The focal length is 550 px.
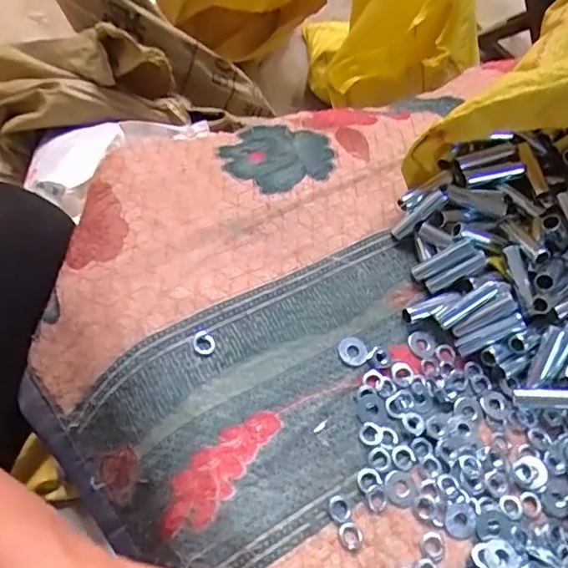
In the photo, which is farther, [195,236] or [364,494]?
[195,236]

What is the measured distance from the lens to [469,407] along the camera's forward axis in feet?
1.108

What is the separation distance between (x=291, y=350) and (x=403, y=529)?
0.387 ft

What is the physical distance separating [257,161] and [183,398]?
0.188 metres

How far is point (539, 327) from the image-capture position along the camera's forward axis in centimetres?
34.3

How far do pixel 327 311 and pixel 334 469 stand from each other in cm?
9.7

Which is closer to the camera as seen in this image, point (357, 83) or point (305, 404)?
point (305, 404)

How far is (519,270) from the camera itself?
36.1cm

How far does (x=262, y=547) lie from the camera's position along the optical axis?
275mm

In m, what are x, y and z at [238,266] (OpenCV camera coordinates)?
(-0.030, -0.012, 0.356)

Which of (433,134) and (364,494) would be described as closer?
(364,494)

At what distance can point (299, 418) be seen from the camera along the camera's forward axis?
31.8 cm

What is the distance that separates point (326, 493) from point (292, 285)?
0.128 metres

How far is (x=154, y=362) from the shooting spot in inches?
12.33

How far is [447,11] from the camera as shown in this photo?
727mm

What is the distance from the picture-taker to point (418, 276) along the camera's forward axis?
37.2 centimetres

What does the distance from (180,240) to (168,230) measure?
0.012 metres

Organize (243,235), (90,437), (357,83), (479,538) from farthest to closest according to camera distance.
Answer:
1. (357,83)
2. (243,235)
3. (90,437)
4. (479,538)

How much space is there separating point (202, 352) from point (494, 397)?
7.21 inches

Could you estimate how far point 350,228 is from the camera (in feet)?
1.264

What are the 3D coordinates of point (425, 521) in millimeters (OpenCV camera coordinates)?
(78, 131, 302)

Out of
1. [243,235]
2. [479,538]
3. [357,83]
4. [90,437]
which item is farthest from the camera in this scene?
[357,83]

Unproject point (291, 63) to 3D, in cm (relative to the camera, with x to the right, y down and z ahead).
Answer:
(1.8, -49.4, 122.4)
